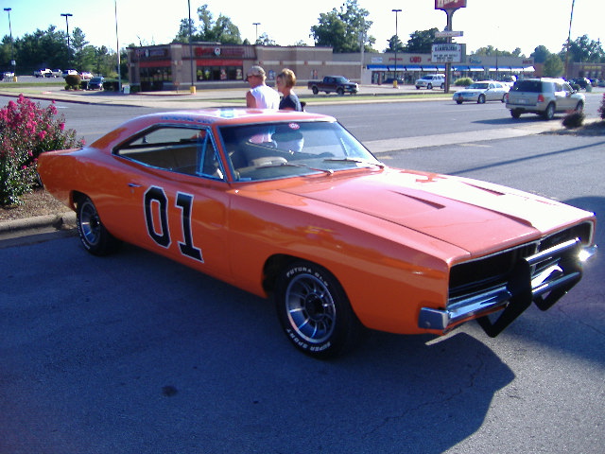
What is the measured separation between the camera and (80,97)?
131 ft

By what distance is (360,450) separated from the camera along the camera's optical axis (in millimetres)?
2875

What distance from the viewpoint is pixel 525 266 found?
345 cm

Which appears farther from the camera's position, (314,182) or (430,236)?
(314,182)

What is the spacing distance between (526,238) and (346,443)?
161 cm

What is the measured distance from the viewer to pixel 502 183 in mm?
9695

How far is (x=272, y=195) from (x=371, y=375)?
138cm

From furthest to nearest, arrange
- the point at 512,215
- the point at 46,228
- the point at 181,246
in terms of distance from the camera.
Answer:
1. the point at 46,228
2. the point at 181,246
3. the point at 512,215

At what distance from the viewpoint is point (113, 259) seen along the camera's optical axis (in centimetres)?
576

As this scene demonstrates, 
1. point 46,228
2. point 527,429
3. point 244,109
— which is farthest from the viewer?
point 46,228

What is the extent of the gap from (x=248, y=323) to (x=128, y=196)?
5.30 ft

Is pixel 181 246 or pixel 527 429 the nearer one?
pixel 527 429

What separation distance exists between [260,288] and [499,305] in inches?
61.7

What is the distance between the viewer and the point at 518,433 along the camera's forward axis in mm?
3023

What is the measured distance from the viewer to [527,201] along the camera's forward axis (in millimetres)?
4238

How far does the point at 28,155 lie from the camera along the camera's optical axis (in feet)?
25.8

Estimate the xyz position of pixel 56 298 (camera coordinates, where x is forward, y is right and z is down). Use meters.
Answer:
(4.79, -2.04, 0.59)

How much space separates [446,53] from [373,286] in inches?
2385

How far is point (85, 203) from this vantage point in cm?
578

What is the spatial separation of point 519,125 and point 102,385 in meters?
21.2

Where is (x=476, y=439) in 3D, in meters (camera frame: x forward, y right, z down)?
(2.97, 0.89, 1.09)

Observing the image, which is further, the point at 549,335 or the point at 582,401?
the point at 549,335

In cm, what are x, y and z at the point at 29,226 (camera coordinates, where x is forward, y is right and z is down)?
(669, -315, -1)
